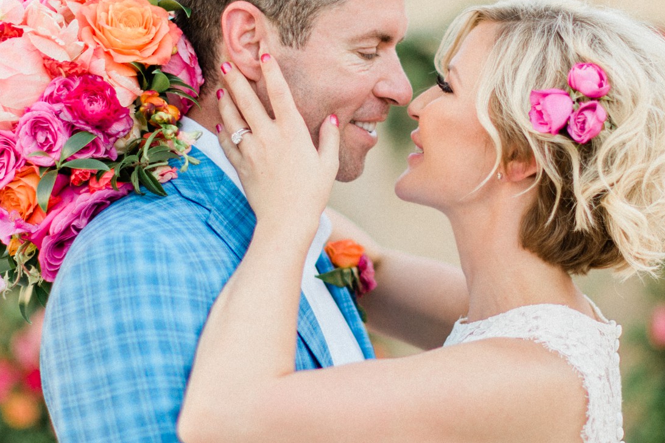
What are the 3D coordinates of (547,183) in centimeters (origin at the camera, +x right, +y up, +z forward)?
(47, 8, 215)

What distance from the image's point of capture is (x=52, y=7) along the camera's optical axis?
1.88 meters

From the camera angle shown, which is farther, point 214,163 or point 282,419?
point 214,163

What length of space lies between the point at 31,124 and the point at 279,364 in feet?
2.09

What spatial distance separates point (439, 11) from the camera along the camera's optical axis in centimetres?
417

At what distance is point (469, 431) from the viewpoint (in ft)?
5.71

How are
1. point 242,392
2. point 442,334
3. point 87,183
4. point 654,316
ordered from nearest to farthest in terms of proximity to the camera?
point 242,392 < point 87,183 < point 442,334 < point 654,316

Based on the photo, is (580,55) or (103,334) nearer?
(103,334)

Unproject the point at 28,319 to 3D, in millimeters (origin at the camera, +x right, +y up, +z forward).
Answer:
(-647, -210, 2140)

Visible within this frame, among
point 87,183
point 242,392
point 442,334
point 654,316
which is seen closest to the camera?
point 242,392

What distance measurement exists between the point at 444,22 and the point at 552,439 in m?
2.60

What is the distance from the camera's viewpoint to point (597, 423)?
1929 mm

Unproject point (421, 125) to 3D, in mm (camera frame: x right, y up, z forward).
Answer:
(208, 222, 2294)

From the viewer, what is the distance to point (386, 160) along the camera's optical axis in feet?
13.8

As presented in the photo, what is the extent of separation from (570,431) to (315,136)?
33.1 inches

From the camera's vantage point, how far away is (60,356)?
63.6 inches

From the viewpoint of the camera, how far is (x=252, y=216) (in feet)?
6.40

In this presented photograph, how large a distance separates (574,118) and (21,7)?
109cm

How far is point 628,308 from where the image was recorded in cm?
411

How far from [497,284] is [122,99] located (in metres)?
0.90

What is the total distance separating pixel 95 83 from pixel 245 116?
0.30m

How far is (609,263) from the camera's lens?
7.48 ft

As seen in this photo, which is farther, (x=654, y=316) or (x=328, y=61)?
(x=654, y=316)
